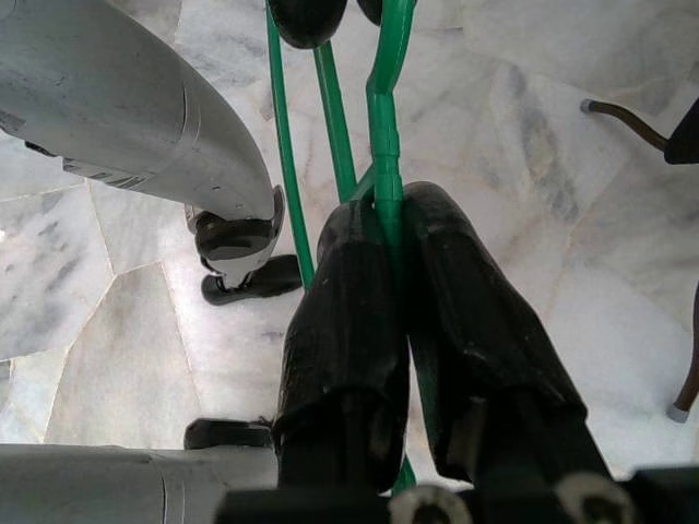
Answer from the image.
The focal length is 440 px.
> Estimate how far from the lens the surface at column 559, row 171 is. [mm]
Around 889 millimeters.
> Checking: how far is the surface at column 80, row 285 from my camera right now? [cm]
Around 80.0 centimeters.
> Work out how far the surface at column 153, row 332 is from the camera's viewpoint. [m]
Around 0.770 meters.
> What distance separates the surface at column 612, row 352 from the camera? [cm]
Around 77.3 centimeters.
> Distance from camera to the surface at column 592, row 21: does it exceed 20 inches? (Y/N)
Y.
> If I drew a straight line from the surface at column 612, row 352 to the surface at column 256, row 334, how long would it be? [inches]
Around 24.6 inches.
